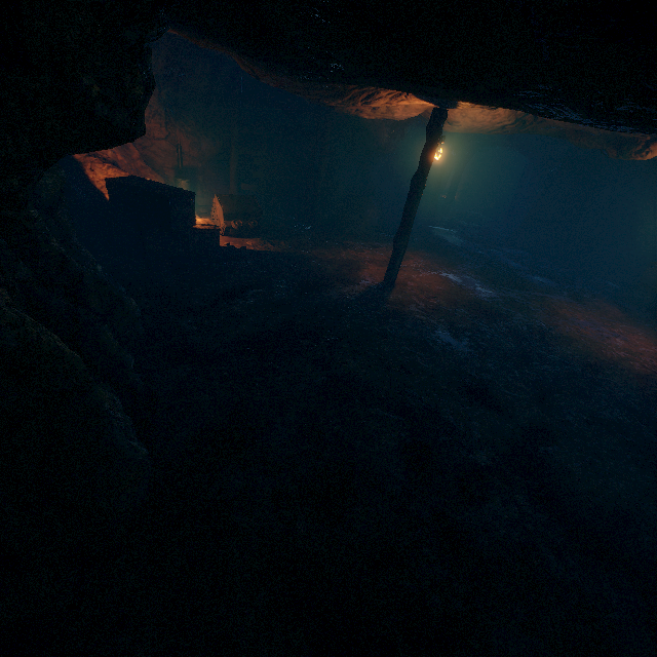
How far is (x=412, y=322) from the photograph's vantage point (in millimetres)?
8359

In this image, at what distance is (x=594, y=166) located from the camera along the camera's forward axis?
49.0 ft

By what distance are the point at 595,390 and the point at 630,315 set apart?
7246mm

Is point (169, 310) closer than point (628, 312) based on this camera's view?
Yes

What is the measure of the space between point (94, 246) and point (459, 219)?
2132 cm

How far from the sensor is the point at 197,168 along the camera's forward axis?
13.3 metres

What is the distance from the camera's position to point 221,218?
36.6 ft

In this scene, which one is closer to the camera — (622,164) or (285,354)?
(285,354)

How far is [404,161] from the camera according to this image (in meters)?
15.7

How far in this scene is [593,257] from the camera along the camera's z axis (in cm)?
1627

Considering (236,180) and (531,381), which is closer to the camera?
(531,381)

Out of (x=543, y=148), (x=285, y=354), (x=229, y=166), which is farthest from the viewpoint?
(x=543, y=148)

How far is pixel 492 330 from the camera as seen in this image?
29.3ft

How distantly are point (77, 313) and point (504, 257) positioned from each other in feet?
55.2

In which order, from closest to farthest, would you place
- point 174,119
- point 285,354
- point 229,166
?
point 285,354 → point 174,119 → point 229,166

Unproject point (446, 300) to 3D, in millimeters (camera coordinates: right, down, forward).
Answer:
(3651, -877, 10203)

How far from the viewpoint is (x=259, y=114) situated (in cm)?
1338

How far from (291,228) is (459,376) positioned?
927 cm

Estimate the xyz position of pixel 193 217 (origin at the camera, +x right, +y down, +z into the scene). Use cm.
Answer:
(-379, -313, 922)

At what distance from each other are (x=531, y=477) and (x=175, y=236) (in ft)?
31.6

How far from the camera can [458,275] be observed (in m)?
12.2

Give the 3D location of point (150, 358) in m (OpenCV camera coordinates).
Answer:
(-3.12, 0.53, 5.76)

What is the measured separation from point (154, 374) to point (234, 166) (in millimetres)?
10496
